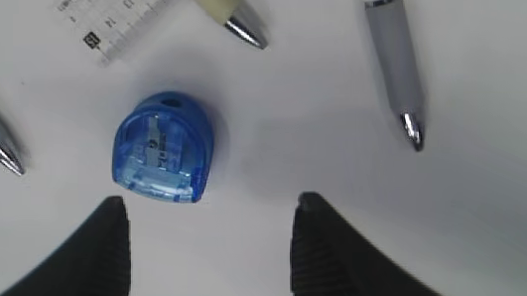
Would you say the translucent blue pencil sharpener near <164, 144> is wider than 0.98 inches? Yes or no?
Yes
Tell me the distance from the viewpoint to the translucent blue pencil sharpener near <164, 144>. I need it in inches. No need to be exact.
7 inches
